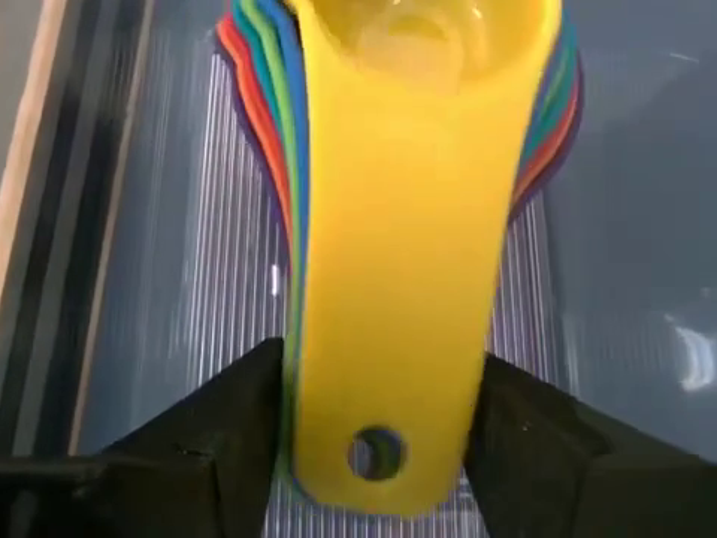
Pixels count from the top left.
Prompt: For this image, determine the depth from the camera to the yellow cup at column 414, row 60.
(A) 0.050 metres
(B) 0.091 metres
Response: B

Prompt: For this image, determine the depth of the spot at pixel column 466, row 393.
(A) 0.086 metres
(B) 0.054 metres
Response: A

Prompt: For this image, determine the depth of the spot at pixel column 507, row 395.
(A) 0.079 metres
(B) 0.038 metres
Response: A

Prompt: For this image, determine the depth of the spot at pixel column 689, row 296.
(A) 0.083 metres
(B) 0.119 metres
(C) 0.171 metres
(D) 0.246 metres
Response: C

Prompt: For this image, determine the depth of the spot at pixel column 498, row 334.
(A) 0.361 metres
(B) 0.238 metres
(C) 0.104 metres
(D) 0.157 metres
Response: D

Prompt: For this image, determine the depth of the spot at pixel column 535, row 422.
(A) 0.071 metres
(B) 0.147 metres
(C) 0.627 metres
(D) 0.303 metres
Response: A

